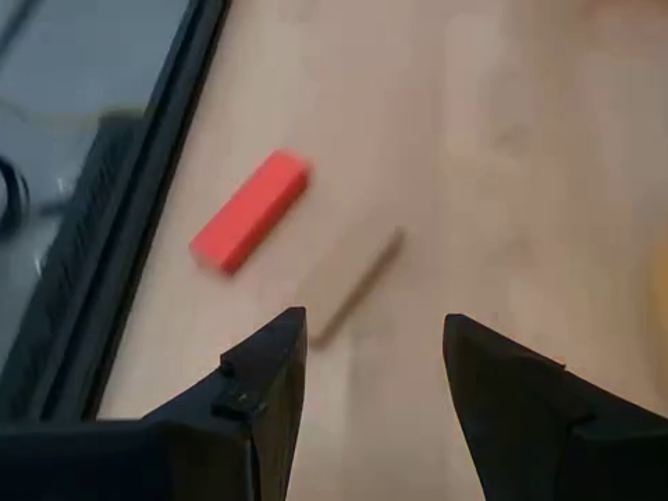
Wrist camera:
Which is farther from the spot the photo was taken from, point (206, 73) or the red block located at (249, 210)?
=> point (206, 73)
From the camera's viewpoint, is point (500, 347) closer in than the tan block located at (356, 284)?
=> yes
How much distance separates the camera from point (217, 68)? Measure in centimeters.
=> 30.4 cm
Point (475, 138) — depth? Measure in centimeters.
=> 27.6 cm
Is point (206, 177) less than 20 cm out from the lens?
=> no
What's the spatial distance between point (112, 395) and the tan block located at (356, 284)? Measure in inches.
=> 5.0 in
